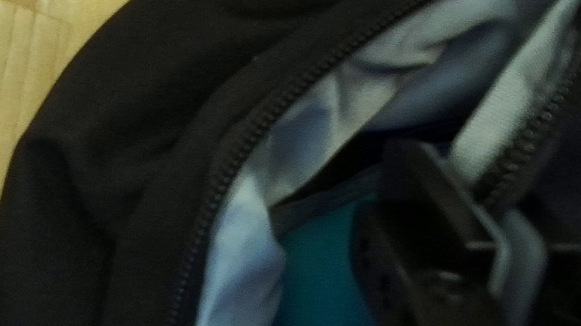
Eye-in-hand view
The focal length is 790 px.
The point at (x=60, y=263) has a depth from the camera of 19.4 cm.
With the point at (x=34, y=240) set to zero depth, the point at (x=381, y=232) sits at -4.9 cm.
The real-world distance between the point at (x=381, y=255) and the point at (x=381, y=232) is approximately 0.4 cm.
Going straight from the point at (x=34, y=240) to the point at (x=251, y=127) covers 7.3 cm.
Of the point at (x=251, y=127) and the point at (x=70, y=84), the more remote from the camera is the point at (x=70, y=84).
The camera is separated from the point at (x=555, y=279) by 13.0 cm.
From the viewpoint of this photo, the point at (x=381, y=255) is 14.1 cm away.
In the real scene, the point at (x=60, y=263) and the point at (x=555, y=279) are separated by 11.6 cm, point to point.
